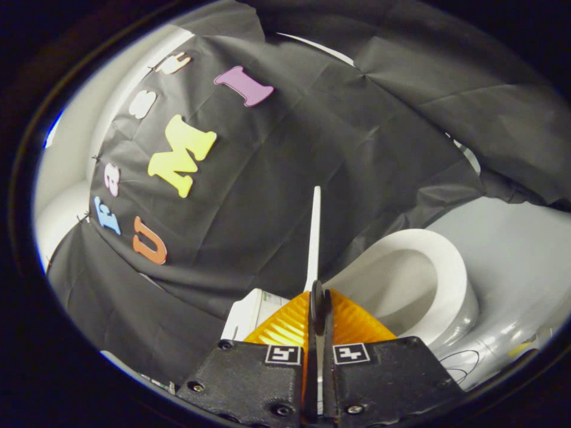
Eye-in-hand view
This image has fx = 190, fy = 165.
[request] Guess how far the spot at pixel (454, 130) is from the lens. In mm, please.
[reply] 446
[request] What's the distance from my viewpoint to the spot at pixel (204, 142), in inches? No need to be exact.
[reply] 33
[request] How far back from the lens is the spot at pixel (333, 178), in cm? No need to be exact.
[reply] 94
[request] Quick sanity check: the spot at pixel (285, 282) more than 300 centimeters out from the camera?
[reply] Nope
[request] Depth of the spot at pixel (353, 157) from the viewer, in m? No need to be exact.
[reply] 0.89
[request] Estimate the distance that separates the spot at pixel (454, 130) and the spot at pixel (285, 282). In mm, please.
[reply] 1317
